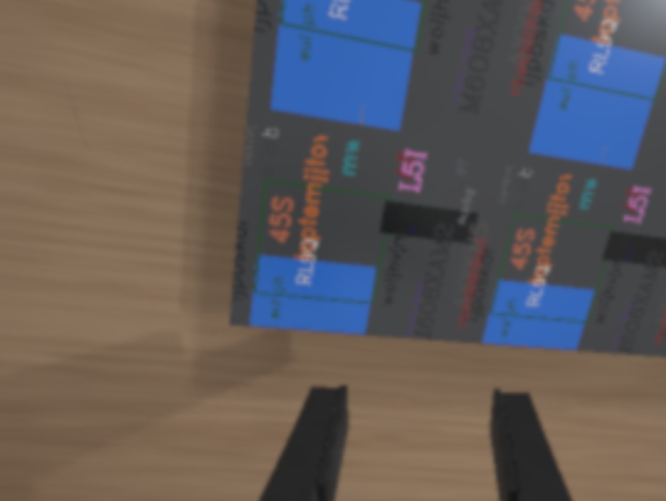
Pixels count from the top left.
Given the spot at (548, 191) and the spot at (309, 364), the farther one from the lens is the spot at (309, 364).
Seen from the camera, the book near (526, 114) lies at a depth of 16.0 cm.
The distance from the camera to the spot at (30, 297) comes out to 20.1 cm.
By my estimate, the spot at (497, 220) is 17.1 cm from the camera.
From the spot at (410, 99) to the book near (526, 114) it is 3.6 cm.
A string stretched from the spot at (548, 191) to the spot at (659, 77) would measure 4.9 cm.
